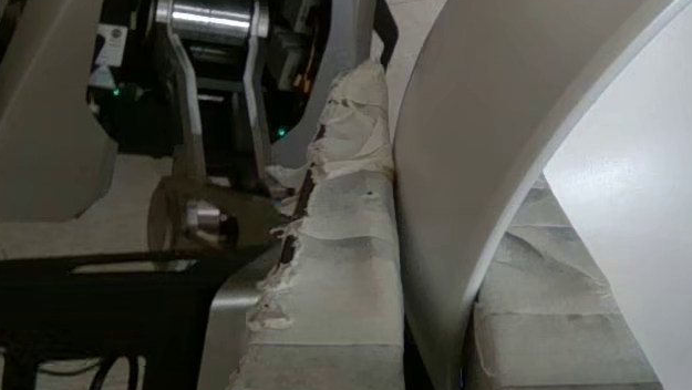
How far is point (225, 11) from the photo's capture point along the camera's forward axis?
1.006 m

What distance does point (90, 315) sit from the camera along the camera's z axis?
1.215 feet

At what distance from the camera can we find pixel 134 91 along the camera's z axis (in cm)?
111.9

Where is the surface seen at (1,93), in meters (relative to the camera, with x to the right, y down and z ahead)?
(-0.448, -0.133, 0.930)

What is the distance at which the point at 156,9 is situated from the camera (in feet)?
3.182

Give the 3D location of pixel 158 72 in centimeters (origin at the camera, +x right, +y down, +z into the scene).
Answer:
(-27.1, -17.9, 103.6)

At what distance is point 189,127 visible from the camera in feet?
2.937

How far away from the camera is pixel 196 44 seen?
1011mm

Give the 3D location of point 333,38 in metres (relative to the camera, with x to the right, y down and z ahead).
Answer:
(-0.018, -0.234, 1.053)

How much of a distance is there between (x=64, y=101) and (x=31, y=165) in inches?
4.40

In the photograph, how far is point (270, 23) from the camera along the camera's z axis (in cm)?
108.4

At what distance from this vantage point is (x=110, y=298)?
372 millimetres

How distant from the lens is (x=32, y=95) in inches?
36.62
